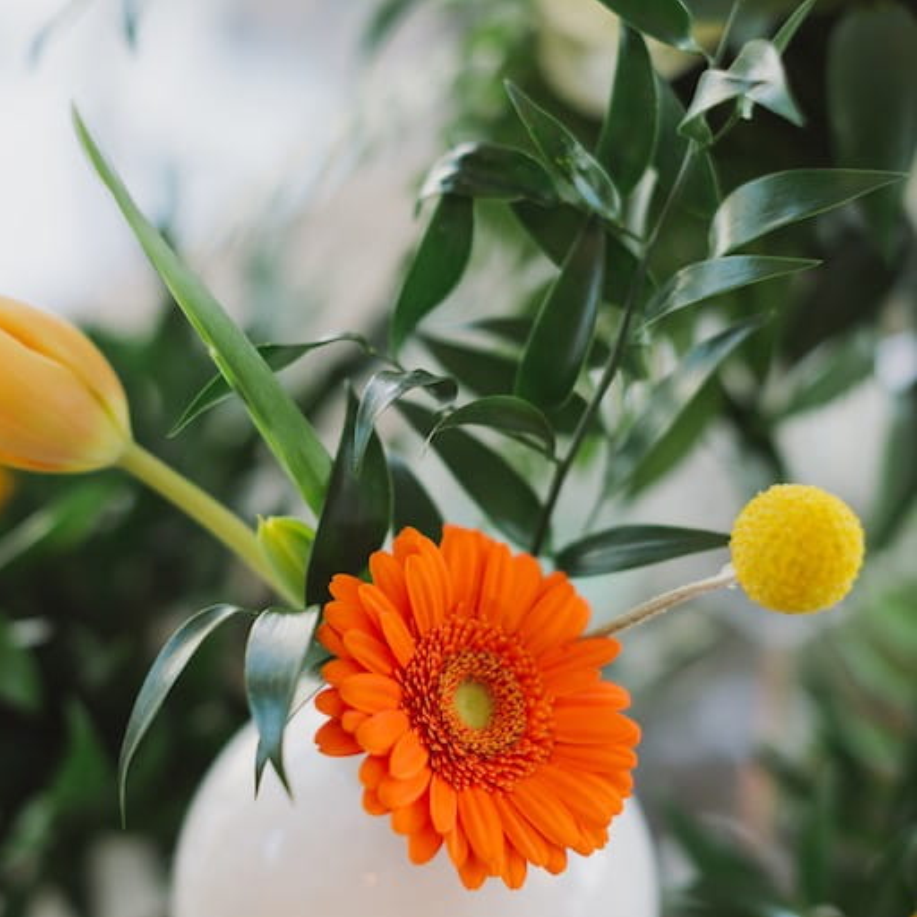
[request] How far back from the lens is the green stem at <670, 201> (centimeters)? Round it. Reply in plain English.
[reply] From the lens, the green stem at <670, 201> is about 63 cm away.
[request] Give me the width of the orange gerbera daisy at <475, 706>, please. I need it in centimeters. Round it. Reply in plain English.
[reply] From the image, the width of the orange gerbera daisy at <475, 706> is estimated at 8 cm.
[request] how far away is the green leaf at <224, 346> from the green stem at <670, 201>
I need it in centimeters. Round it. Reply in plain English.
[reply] The distance of the green stem at <670, 201> from the green leaf at <224, 346> is about 11 cm.
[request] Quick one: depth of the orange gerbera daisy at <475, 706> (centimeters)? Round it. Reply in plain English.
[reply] The orange gerbera daisy at <475, 706> is at a depth of 60 cm.
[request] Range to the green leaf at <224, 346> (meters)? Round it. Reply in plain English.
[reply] From the lens, the green leaf at <224, 346> is about 0.62 m away.
